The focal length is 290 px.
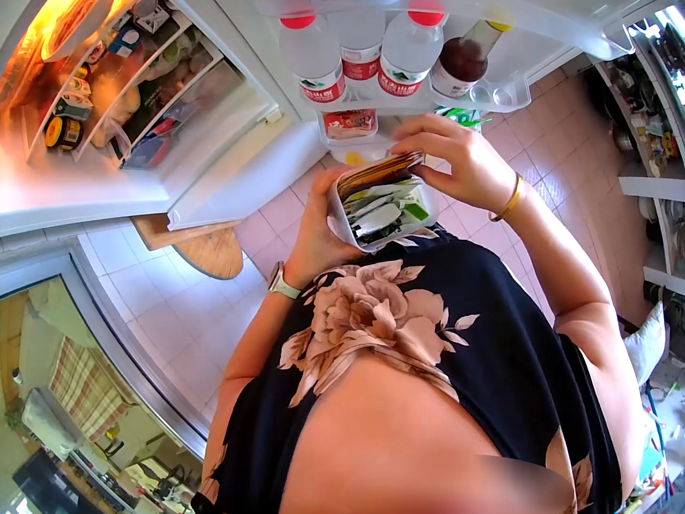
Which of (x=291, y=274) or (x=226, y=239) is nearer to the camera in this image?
(x=291, y=274)

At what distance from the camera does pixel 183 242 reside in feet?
3.287

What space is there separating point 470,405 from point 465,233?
138.0 cm

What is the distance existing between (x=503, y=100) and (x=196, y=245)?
1144mm

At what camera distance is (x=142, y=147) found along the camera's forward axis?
58.0cm

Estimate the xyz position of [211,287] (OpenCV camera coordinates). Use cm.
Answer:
(-50.3, 11.2, 101.7)

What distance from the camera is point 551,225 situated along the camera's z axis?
26.7 cm

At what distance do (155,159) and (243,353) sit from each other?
26.53 inches

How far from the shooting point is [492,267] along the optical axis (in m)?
0.264

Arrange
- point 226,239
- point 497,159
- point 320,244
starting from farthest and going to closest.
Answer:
point 226,239 → point 320,244 → point 497,159

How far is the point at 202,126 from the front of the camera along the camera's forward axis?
0.696 metres

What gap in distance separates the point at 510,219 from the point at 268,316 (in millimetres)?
341

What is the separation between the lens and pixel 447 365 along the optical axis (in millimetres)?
201

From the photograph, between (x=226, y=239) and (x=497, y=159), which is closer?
(x=497, y=159)

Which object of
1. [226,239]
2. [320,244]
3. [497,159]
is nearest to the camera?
[497,159]

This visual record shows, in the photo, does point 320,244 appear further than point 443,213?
No

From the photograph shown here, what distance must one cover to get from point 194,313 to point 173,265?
0.192 metres

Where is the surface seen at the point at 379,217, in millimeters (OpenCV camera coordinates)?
(44, -48, 339)

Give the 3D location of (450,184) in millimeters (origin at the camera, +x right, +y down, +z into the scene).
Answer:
(117, -80, 289)

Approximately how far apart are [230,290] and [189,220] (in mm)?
367

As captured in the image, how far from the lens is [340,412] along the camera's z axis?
0.199m

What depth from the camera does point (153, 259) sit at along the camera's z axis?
805 mm

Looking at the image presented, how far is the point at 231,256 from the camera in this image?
4.214 ft
